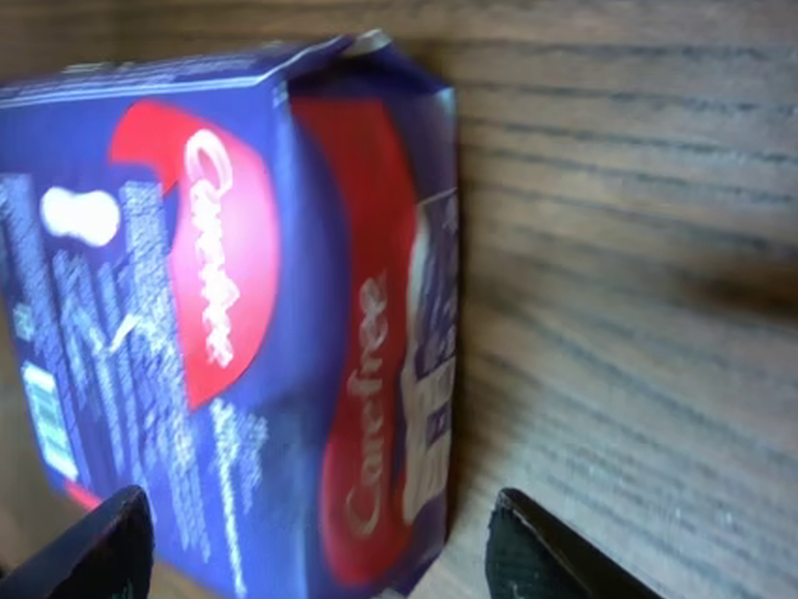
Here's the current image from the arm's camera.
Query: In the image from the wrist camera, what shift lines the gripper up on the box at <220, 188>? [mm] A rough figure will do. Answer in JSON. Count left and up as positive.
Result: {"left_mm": 16, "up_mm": 45}
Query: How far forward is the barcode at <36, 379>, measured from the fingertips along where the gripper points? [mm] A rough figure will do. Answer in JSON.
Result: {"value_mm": 72}
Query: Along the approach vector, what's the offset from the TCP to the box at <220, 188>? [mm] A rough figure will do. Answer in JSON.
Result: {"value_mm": 29}
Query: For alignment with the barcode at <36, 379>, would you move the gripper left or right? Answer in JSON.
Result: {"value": "left"}
